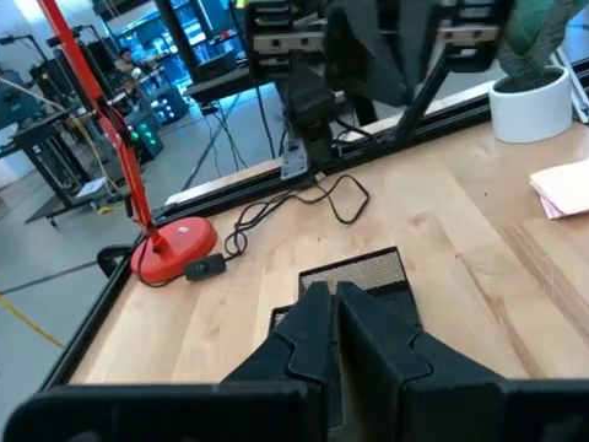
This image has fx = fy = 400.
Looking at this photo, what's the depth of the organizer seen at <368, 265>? Approximately 46.3 centimetres.
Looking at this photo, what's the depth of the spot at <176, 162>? Approximately 419.4 centimetres.
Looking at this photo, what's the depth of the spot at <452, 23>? Approximately 27.6 centimetres.
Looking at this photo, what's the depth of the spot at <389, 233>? Approximately 50.5 centimetres.
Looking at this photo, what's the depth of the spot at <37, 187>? Approximately 551.8 centimetres.
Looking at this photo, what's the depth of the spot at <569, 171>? Approximately 44.2 centimetres.
